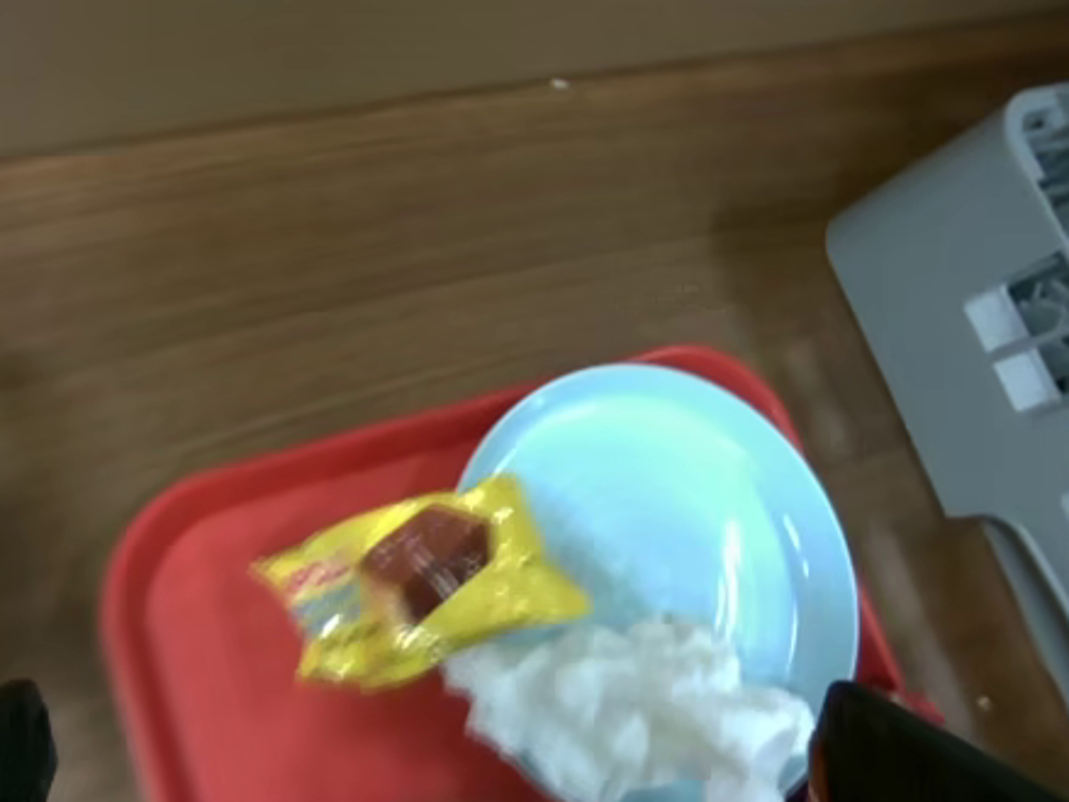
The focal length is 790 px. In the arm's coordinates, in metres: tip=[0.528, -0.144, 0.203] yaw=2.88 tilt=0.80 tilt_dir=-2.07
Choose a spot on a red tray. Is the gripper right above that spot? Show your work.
Red tray: pixel (278, 759)
Going straight down, the gripper lands at: (300, 704)
Offset right in the image ≈ -0.006 m
Offset up in the image ≈ -0.018 m
Image right, in the arm's axes = (cos(yaw), sin(yaw)) = (cos(2.88), sin(2.88)) = (-0.966, 0.259)
Image up, in the arm's axes = (-sin(yaw), cos(yaw)) = (-0.259, -0.966)
Move = offset right × image right + offset up × image up = -0.006 × (-0.966, 0.259) + (-0.018) × (-0.259, -0.966) = (0.010, 0.016) m
New position = tip + move = (0.528, -0.144) + (0.010, 0.016) = (0.538, -0.128) m
Distance to move = √(0.010² + 0.016²) = 0.019 m
Lined up (within 0.02 m)? 0.019 < 0.02, so yes
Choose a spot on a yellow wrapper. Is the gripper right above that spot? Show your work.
Yellow wrapper: pixel (424, 576)
Going straight down, the gripper lands at: (300, 704)
Offset right in the image ≈ 0.031 m
Offset up in the image ≈ 0.039 m
Image right, in the arm's axes = (cos(yaw), sin(yaw)) = (cos(2.88), sin(2.88)) = (-0.966, 0.259)
Image up, in the arm's axes = (-sin(yaw), cos(yaw)) = (-0.259, -0.966)
Move = offset right × image right + offset up × image up = 0.031 × (-0.966, 0.259) + 0.039 × (-0.259, -0.966) = (-0.040, -0.030) m
New position = tip + move = (0.528, -0.144) + (-0.040, -0.030) = (0.488, -0.174) m
Distance to move = √((-0.040)² + (-0.030)²) = 0.050 m
Lined up (within 0.02 m)? 0.050 ≥ 0.02, so no
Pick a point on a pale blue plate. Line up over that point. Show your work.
Pale blue plate: pixel (678, 500)
Going straight down, the gripper lands at: (300, 704)
Offset right in the image ≈ 0.157 m
Offset up in the image ≈ 0.086 m
Image right, in the arm's axes = (cos(yaw), sin(yaw)) = (cos(2.88), sin(2.88)) = (-0.966, 0.259)
Image up, in the arm's axes = (-sin(yaw), cos(yaw)) = (-0.259, -0.966)
Move = offset right × image right + offset up × image up = 0.157 × (-0.966, 0.259) + 0.086 × (-0.259, -0.966) = (-0.174, -0.042) m
New position = tip + move = (0.528, -0.144) + (-0.174, -0.042) = (0.354, -0.186) m
Distance to move = √((-0.174)² + (-0.042)²) = 0.179 m
Lined up to begin with (within 0.02 m)? 0.179 ≥ 0.02, so no
